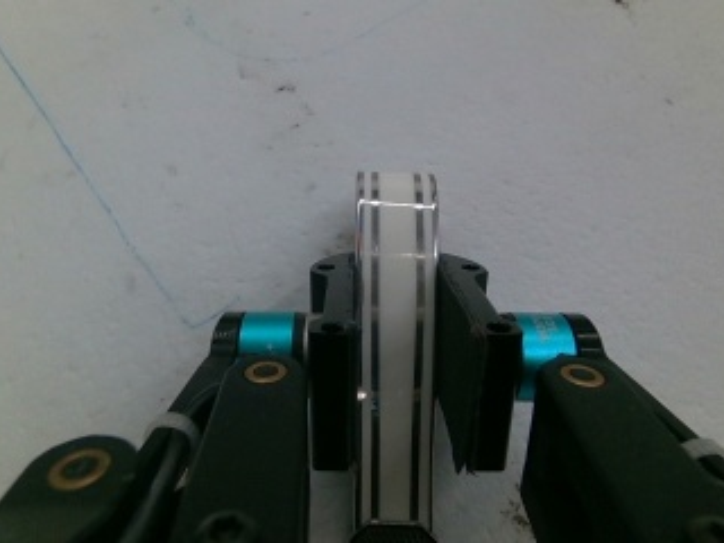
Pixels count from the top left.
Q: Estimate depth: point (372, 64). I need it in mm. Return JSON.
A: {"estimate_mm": 151}
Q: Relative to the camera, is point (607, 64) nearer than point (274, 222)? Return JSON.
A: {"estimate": false}
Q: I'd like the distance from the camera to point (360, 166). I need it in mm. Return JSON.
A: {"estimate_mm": 135}
